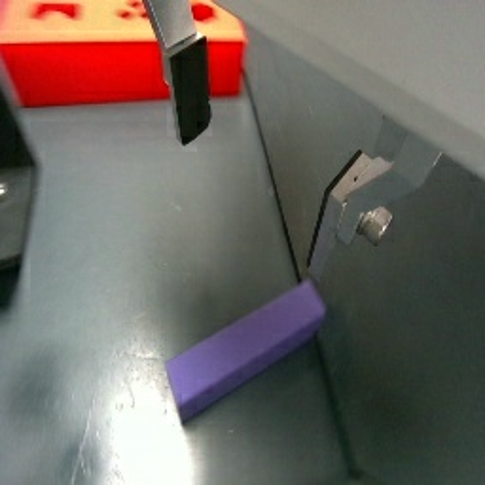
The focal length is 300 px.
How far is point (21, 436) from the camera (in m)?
0.171
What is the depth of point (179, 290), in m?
0.222
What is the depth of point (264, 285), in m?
0.230
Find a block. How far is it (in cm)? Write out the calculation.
Location: (222, 362)
Edges: (173, 393), (319, 298)
Apparent span = √((319 - 173)² + (393 - 298)²) = 174 px
True span ≈ 10.0 cm
Distance from the camera = focal length × true span / apparent span = 300 × 10.0 / 174 = 17.2 cm
